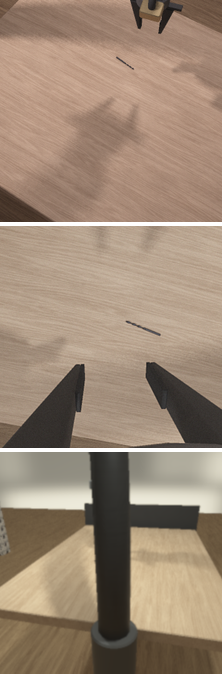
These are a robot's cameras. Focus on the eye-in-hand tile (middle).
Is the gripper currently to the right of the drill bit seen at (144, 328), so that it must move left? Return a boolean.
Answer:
false
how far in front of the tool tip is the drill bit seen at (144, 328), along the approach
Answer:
approximately 152 millimetres
